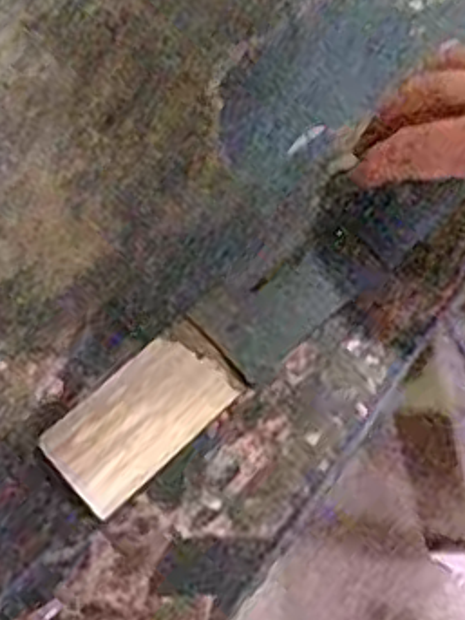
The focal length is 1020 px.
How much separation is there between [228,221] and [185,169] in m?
0.03

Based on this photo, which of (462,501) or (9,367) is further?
(462,501)

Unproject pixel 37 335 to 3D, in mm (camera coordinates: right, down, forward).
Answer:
(-86, 11, 453)

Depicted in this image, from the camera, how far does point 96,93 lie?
48.4cm

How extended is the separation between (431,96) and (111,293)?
0.541 ft

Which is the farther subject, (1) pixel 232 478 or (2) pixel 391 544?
(2) pixel 391 544

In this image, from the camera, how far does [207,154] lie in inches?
18.66

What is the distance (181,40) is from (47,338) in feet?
0.53

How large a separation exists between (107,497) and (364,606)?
56.4 cm

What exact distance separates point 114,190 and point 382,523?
0.58m

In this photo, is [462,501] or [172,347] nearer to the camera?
[172,347]

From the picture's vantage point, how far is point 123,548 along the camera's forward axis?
1.380 feet

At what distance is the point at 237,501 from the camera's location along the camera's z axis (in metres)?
0.42

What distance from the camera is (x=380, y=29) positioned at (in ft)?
1.61

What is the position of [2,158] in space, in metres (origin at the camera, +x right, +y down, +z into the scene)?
(-0.109, -0.072, 0.477)

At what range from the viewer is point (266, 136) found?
0.48 m

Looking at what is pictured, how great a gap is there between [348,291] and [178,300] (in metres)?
0.07

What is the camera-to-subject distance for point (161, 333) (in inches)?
17.40

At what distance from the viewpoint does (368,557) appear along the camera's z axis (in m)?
0.95

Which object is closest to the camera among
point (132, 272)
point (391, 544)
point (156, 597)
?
point (156, 597)

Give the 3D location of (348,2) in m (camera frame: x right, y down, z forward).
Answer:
(0.058, -0.154, 0.495)

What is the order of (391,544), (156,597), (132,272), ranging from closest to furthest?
1. (156,597)
2. (132,272)
3. (391,544)

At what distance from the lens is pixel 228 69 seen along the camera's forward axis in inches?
19.27
